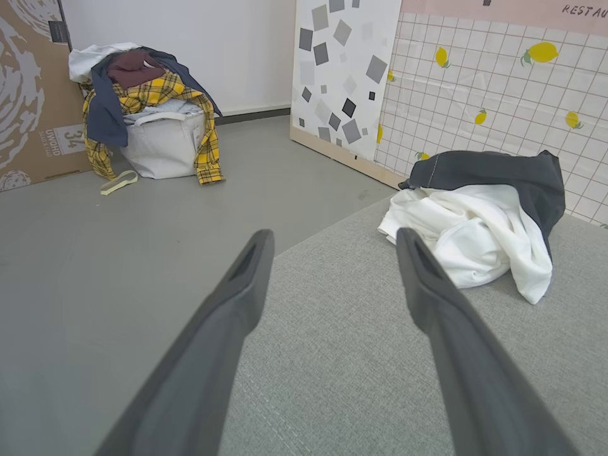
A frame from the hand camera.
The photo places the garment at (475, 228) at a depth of 27.5 cm.
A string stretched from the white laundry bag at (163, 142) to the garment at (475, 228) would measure 112.4 cm.
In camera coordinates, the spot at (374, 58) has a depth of 108.8 cm.
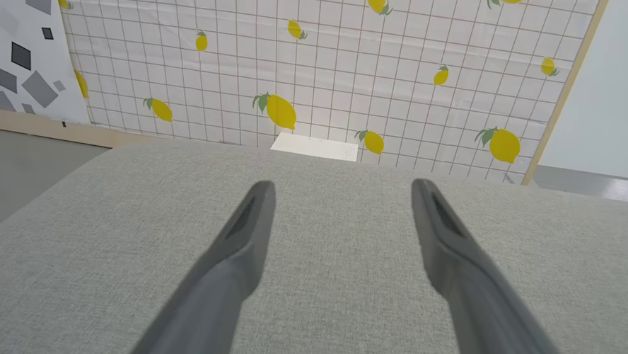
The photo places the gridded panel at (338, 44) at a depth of 78.6 cm.
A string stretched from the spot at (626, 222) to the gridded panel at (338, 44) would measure 62.8 cm.
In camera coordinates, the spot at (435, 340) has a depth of 21.5 cm.
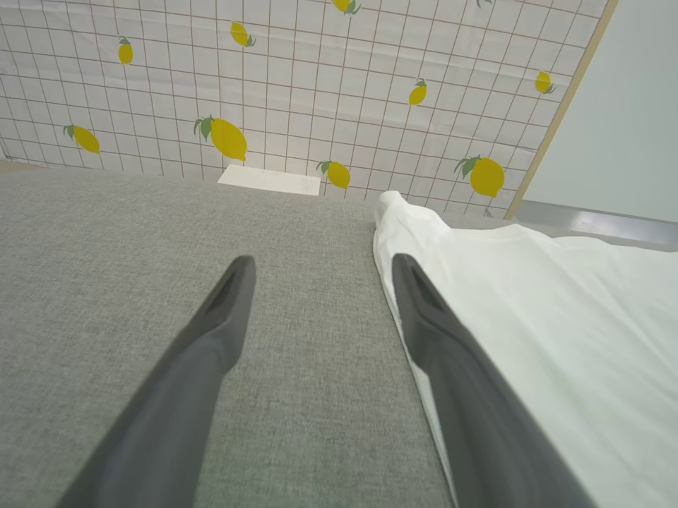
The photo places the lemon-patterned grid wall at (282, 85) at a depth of 66.2 cm.
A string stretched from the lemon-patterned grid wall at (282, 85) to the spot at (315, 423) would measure 66.6 cm.
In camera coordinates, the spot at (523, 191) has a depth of 79.3 cm.
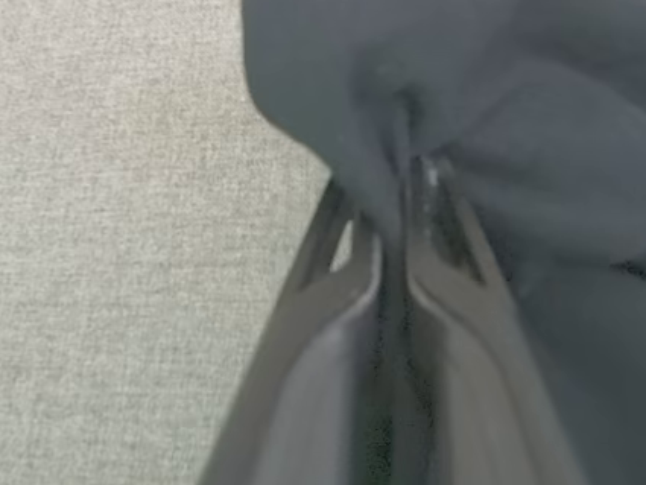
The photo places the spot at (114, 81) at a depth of 23.3 cm.
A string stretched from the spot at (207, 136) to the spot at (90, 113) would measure 4.3 cm.
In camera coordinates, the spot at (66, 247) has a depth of 22.3 cm.
